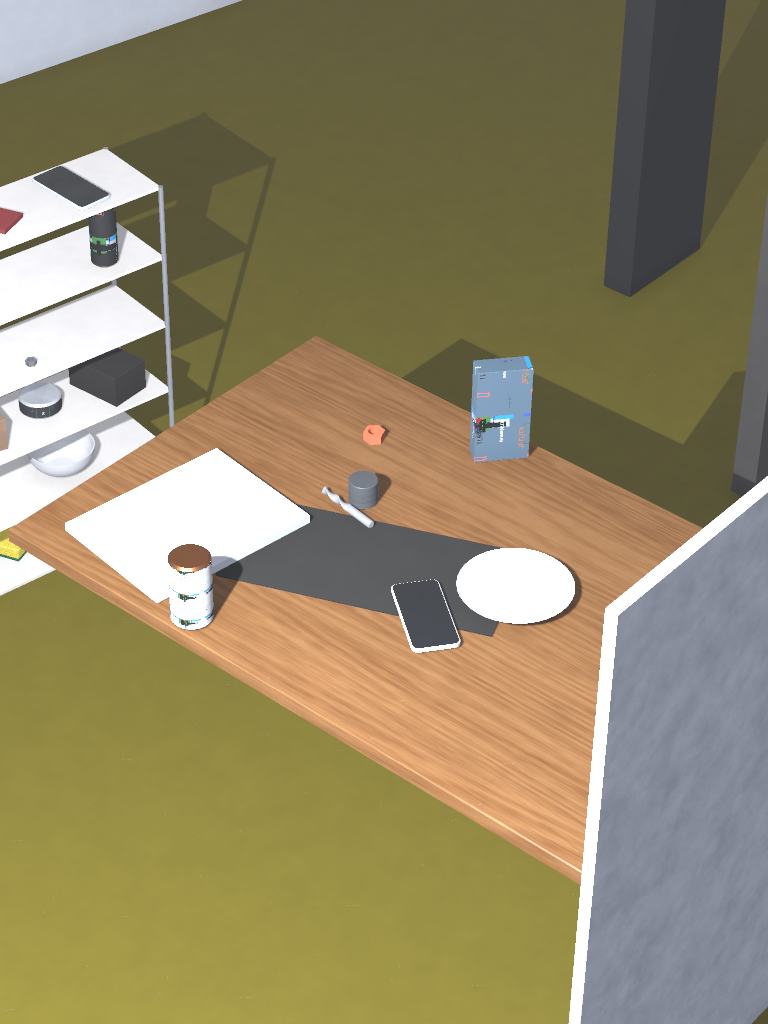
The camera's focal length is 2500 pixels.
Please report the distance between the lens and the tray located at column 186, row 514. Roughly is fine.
4.0 m
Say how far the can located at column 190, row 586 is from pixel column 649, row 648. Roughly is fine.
0.8 m
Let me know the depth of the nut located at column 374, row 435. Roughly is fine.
4.2 m
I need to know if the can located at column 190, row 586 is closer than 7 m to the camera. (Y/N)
Y
